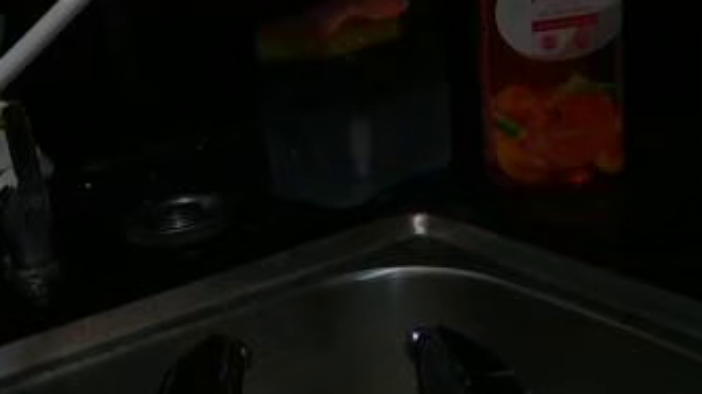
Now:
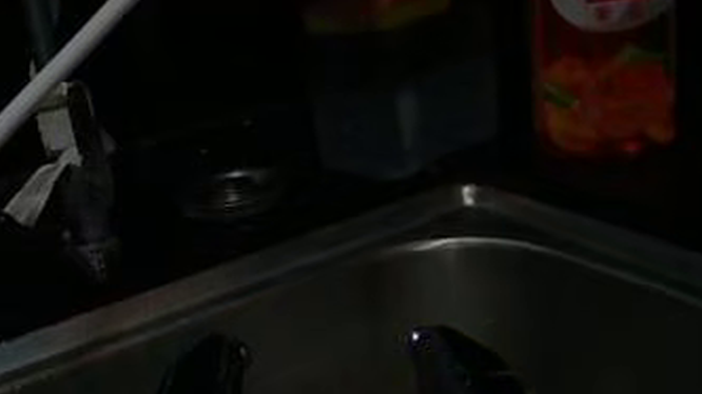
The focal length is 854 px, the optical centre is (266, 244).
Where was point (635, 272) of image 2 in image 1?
[579, 302]
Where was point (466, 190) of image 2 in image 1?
[418, 219]
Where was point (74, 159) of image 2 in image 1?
[12, 181]
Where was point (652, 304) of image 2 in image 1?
[595, 335]
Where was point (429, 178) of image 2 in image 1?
[379, 206]
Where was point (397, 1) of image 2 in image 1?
[344, 27]
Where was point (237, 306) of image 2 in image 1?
[178, 334]
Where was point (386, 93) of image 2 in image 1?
[335, 120]
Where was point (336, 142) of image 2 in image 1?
[286, 168]
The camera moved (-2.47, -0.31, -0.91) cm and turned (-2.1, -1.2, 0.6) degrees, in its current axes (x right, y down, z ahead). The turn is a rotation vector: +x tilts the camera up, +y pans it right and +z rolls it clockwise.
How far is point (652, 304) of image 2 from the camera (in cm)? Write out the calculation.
In image 1: (595, 335)
Lens distortion: small
Without the rotation = (595, 335) rotated by (2.1, 1.2, -0.6) degrees = (615, 301)
Shift in x = 615 − 652 = -37 px
Pixels from centre = 615 − 266 = 349 px
Depth = (focal length × move right − pixels from centre × move ahead) / shift = (854 × (-2.47) − 349 × (-0.91)) / (-37) = (-2109.38 − (-317.59)) / (-37) = -1791.79 / (-37) = 48.4 cm
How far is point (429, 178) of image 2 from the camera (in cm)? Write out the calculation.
In image 1: (379, 206)
Lens distortion: small
Without the rotation = (379, 206) rotated by (2.1, 1.2, -0.6) degrees = (397, 173)
Shift in x = 397 − 429 = -32 px
Pixels from centre = 397 − 266 = 131 px
Depth = (focal length × move right − pixels from centre × move ahead) / shift = (854 × (-2.47) − 131 × (-0.91)) / (-32) = (-2109.38 − (-119.21)) / (-32) = -1990.17 / (-32) = 62.2 cm
